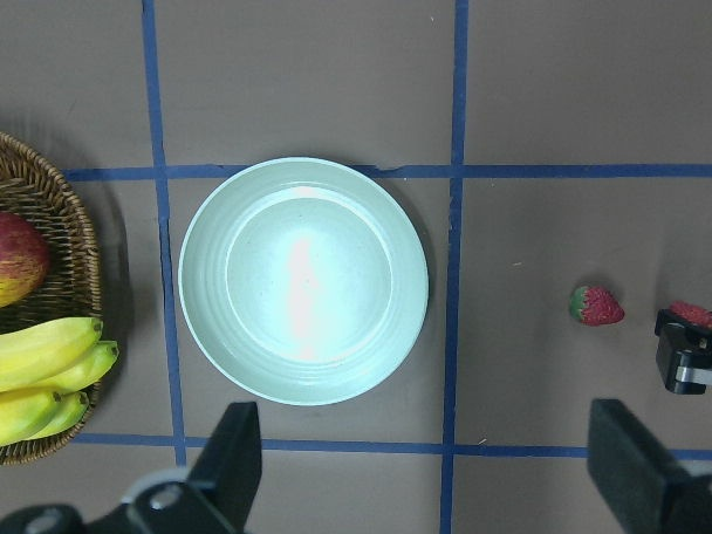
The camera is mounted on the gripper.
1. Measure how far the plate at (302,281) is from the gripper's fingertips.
29.7 cm
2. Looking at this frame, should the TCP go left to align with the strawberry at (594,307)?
nope
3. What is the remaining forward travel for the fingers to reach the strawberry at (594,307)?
25.6 cm
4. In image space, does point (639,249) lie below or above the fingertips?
above
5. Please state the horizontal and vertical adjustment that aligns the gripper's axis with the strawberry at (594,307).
right: 14.2 cm and down: 3.5 cm
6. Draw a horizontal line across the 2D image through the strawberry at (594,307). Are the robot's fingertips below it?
yep
